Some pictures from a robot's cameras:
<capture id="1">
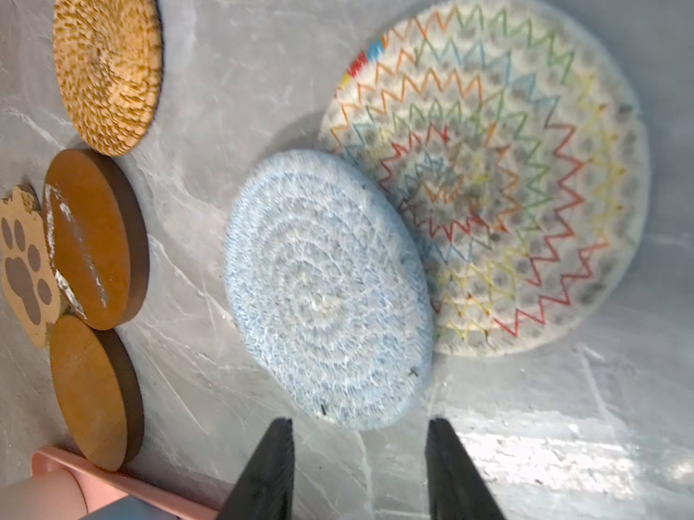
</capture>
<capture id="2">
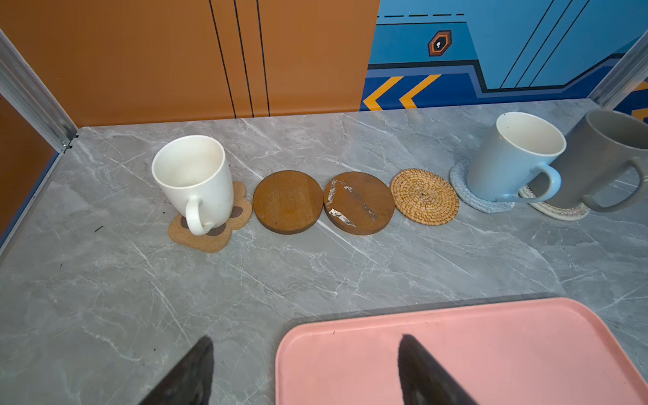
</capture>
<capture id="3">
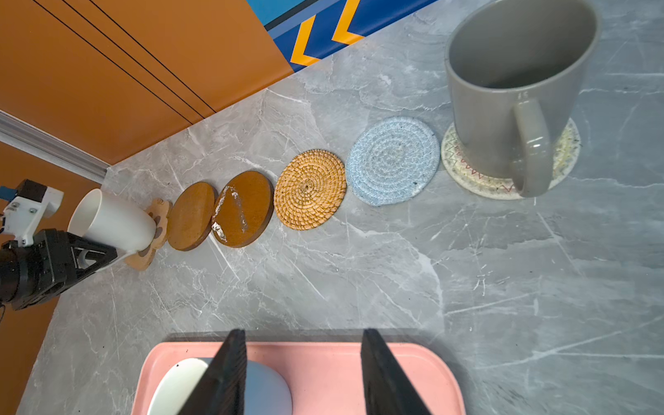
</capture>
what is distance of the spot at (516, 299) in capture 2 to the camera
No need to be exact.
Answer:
about 34 centimeters
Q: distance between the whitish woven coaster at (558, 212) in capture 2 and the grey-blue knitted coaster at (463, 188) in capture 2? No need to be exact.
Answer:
about 14 centimeters
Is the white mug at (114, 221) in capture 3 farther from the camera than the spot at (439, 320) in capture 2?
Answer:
yep
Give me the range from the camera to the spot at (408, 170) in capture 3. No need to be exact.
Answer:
about 31 centimeters
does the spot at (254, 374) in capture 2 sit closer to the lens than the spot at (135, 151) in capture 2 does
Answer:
yep
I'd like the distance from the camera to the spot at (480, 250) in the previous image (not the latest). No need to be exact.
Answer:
about 37 centimeters
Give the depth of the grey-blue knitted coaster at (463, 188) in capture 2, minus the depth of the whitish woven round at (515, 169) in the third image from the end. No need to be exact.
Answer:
33 centimeters
